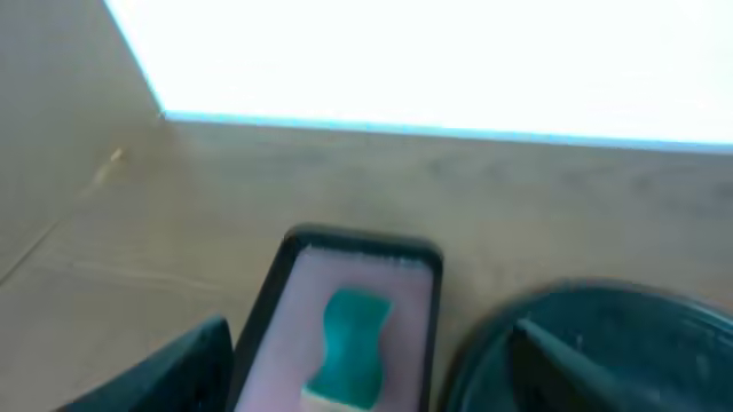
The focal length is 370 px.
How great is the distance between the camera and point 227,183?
57.1cm

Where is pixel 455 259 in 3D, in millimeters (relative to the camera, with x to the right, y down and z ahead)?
(105, 64, 453)

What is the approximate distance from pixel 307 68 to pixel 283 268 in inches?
12.52

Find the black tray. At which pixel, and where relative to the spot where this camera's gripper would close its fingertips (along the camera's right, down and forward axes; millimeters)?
[432, 319], offset (68, 86, 297)

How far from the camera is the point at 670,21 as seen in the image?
453mm

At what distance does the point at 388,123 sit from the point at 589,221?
0.334 m

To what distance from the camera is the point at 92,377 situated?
1.254 ft

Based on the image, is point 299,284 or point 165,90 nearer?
point 299,284

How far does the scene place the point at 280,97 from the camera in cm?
62.8

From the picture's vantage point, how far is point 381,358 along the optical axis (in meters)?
0.374

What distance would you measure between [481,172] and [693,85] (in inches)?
12.04

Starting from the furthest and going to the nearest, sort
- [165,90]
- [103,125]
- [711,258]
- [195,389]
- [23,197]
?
[165,90], [103,125], [23,197], [711,258], [195,389]

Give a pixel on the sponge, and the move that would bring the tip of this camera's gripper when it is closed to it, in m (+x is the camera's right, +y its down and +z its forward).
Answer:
(369, 332), offset (0.001, 0.090, 0.270)

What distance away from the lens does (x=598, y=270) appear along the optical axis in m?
0.430

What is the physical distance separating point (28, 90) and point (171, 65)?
196 millimetres

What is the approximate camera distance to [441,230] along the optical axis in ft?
1.590

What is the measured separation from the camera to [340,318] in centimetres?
37.7

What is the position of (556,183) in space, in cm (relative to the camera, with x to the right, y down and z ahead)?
(26.6, -3.3, 52.7)

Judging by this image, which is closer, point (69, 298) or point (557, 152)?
point (69, 298)
